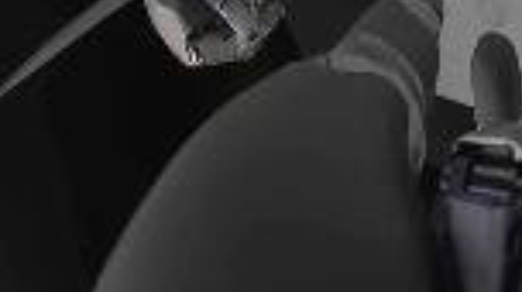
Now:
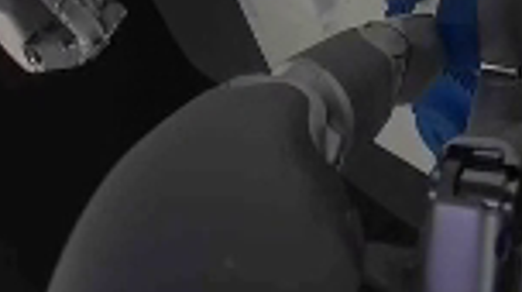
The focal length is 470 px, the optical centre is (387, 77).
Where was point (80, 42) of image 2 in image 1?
[239, 38]
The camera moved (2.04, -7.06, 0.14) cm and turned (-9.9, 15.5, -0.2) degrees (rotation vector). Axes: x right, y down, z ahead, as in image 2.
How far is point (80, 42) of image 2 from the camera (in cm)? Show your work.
In image 1: (239, 38)
Lens distortion: too large to triangulate
Depth ≈ 33.7 cm
